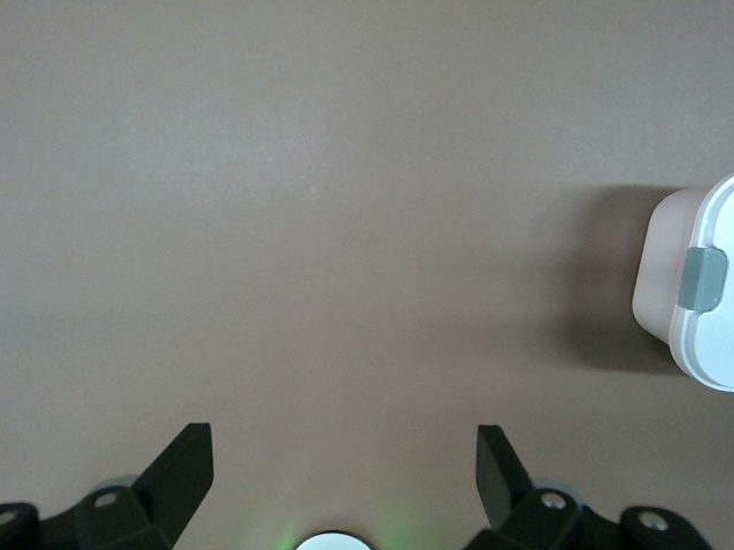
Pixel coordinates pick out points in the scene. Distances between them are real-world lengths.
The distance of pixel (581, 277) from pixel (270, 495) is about 558 mm.
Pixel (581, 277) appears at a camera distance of 611 mm.
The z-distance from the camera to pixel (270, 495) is 684 mm.
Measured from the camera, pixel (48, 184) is 618 mm away.
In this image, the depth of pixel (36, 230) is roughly 629 mm.
